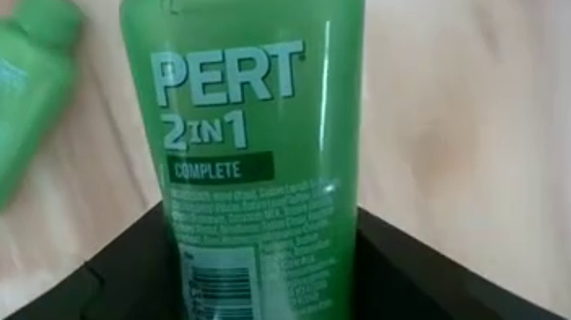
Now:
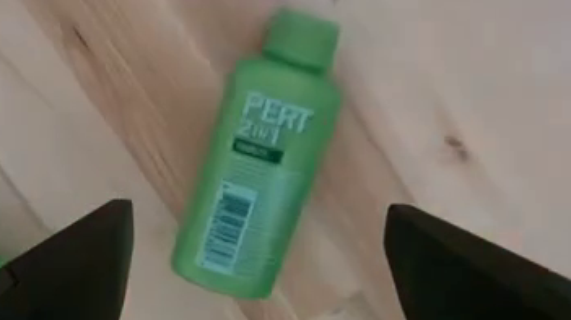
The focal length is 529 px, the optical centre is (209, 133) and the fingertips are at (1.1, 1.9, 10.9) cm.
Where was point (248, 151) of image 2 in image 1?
out of view
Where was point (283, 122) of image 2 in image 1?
[1, 78]
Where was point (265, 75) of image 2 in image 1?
[1, 36]
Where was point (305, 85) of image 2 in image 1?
[34, 54]
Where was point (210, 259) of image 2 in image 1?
out of view
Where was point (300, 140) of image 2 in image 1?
[15, 100]
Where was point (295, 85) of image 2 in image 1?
[24, 51]
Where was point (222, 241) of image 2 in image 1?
out of view
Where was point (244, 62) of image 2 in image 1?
out of view
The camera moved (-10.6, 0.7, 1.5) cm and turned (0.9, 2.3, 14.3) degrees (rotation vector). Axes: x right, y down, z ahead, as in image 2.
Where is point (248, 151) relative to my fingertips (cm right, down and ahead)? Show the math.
Same point in image 1: out of view, so can't triangulate
Estimated depth ≈ 16.9 cm
Right of the camera = (x − centre x) × depth / focal length = (248 − 209) × 16.9 / 529 = 1.2 cm
Down from the camera = (y − centre y) × depth / focal length = (151 − 133) × 16.9 / 529 = 0.6 cm
Offset = (right, down, depth) − fingertips = (1.2, 0.6, 16.9) − (1.1, 1.9, 10.9) = (0.1, -1.3, 6.0) cm
Between the fingers? no
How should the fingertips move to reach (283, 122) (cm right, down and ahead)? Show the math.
Same point in image 1: (1, 78)
Lens distortion: small
Corrected for the turn = (1, 78) rotated by (-0.9, -2.3, -14.3) degrees = (-30, 142)
Shift in x = -30 − 283 = -313 px
Pixels from centre = -30 − 209 = -239 px
Depth = (focal length × move right − pixels from centre × move ahead) / shift = (529 × (-10.6) − (-239) × 1.5) / (-313) = (-5607.4 − (-358.5)) / (-313) = -5248.9 / (-313) = 16.8 cm
Right of the camera = (x − centre x) × depth / focal length = (283 − 209) × 16.8 / 529 = 2.4 cm
Down from the camera = (y − centre y) × depth / focal length = (122 − 133) × 16.8 / 529 = -0.3 cm
Offset = (right, down, depth) − fingertips = (2.4, -0.3, 16.8) − (1.1, 1.9, 10.9) = (1.3, -2.2, 5.9) cm
Between the fingers? no
